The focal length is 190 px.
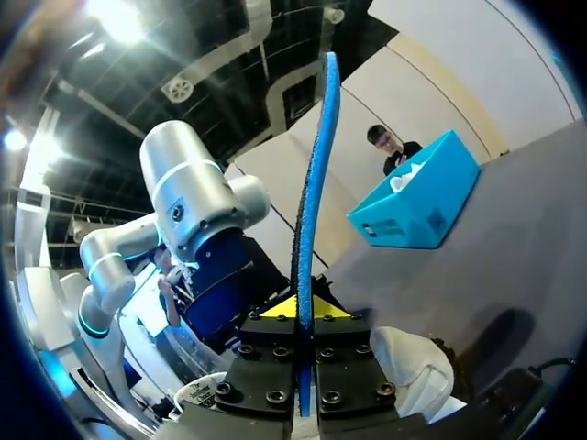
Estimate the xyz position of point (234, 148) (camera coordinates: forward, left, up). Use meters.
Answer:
(5.140, 2.133, 2.307)

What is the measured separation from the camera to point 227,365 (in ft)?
5.878

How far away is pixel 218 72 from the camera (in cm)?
281.5

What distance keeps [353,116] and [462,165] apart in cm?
171.9

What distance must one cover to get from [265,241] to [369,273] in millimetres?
1308

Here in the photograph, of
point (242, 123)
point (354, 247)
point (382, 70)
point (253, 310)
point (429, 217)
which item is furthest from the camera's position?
point (242, 123)

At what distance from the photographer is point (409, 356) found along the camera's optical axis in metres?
0.086

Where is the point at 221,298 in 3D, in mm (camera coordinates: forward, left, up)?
(107, 53, -46)

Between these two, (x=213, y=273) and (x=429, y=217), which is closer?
(x=213, y=273)

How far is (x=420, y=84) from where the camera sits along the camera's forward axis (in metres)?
1.366

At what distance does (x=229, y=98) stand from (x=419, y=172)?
190.74 inches

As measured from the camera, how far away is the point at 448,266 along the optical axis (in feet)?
0.829

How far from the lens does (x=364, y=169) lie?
71.60 inches

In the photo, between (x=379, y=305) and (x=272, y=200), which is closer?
(x=379, y=305)

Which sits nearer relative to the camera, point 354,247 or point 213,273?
point 213,273

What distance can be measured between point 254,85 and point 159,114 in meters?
2.355

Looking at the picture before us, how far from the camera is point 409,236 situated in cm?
39.4

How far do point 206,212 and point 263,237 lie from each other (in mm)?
1563

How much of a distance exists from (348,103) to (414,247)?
191.1cm

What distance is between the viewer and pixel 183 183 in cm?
16.2

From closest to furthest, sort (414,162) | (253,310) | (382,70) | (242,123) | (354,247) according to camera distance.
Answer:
(253,310) → (414,162) → (354,247) → (382,70) → (242,123)

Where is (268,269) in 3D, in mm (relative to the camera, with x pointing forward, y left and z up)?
(179, 36, -42)

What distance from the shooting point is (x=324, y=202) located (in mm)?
1791
